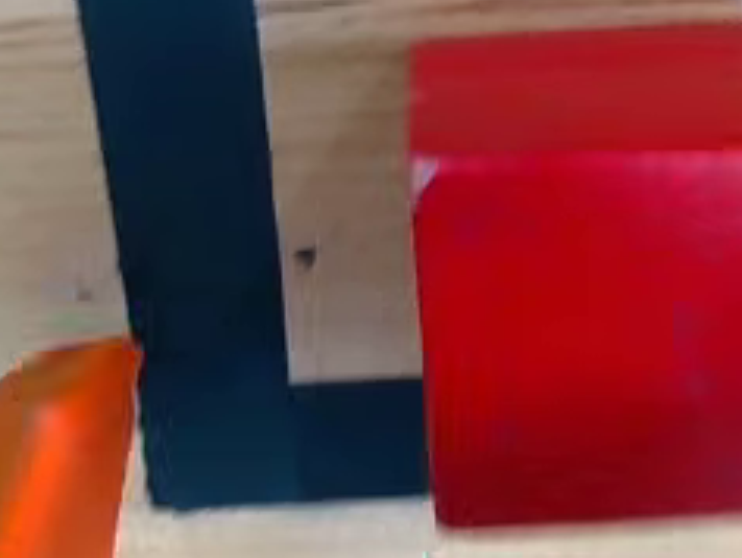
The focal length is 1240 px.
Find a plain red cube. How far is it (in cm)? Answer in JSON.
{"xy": [649, 205], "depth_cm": 10.5}
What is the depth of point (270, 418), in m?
0.164
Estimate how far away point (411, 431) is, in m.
0.165
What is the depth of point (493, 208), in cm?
10.5
